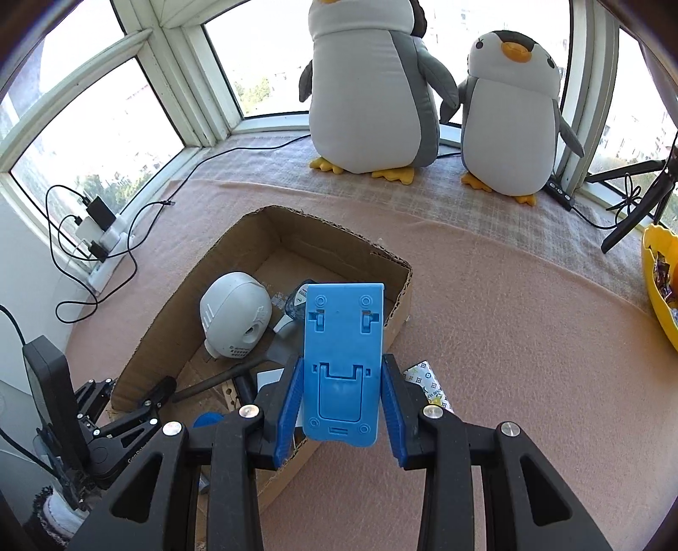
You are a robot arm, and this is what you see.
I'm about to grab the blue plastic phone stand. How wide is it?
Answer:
1.3 inches.
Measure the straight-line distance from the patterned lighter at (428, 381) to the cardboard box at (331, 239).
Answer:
5.4 inches.
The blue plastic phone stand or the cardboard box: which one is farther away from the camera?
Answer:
The cardboard box.
